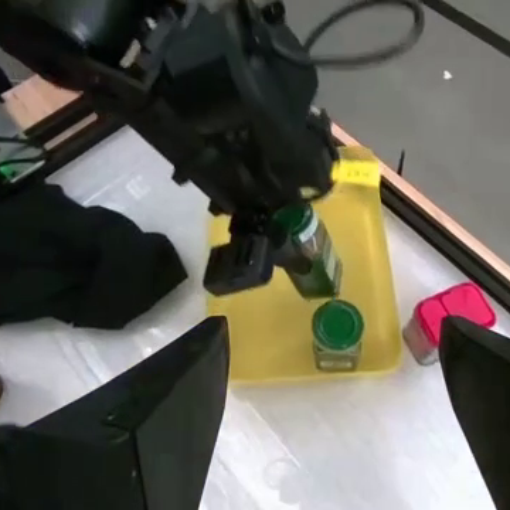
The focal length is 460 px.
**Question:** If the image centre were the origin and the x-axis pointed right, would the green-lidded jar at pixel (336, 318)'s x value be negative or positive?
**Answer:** positive

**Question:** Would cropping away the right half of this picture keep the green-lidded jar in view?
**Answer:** no

